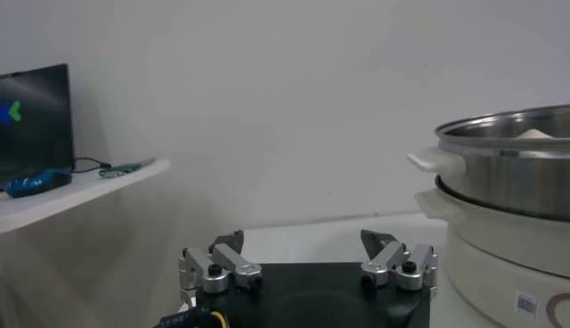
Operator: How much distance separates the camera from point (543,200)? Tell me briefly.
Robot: That's 25.8 cm.
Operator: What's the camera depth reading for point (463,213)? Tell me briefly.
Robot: About 33.1 cm from the camera.
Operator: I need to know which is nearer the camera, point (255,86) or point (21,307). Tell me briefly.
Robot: That's point (255,86).
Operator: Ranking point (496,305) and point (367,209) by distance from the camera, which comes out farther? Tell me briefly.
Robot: Looks like point (367,209).
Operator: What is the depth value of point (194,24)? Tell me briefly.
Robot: Estimated at 67.5 cm.
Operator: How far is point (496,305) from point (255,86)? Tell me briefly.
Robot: Looks like 58.4 cm.
